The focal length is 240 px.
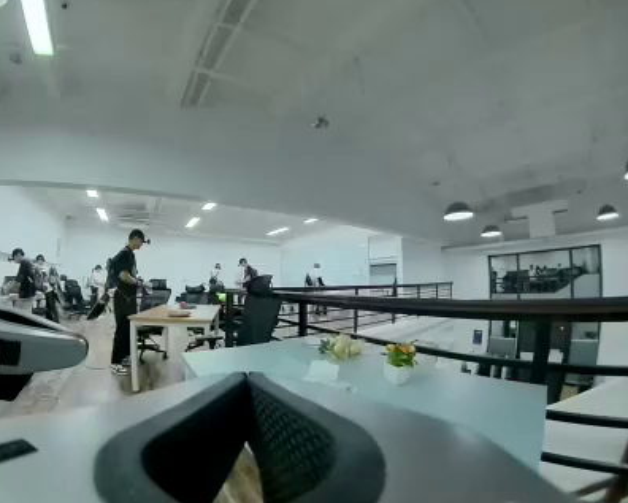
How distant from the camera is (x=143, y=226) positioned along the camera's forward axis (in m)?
4.902

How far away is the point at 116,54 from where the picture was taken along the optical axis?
1.549 m

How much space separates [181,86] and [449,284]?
23.666ft

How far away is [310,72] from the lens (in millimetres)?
2554

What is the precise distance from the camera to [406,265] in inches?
217.06

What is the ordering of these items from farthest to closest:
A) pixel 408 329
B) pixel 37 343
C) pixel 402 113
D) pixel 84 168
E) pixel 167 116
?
1. pixel 408 329
2. pixel 402 113
3. pixel 167 116
4. pixel 84 168
5. pixel 37 343

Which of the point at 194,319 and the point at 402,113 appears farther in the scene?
the point at 402,113

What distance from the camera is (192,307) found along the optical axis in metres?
2.680

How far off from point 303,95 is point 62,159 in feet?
10.130

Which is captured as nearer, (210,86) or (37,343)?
(37,343)

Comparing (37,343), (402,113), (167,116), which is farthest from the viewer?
(402,113)

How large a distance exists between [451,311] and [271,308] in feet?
3.859

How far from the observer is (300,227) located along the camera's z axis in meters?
5.416

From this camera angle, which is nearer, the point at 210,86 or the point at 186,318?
the point at 186,318

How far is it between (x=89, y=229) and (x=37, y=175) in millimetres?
3863

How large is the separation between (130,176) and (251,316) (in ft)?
6.991

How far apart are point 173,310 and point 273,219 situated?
338.8 cm

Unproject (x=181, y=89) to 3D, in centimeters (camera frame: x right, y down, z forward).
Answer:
(-147.9, -199.1, 226.7)

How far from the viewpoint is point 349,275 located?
5.404 m

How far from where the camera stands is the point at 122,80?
1875mm

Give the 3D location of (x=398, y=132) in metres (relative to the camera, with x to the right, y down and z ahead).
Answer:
(1.420, -1.887, 3.708)

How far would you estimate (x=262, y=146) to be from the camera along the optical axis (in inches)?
125.96

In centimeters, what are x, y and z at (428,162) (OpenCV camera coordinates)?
(223.3, -166.5, 443.8)
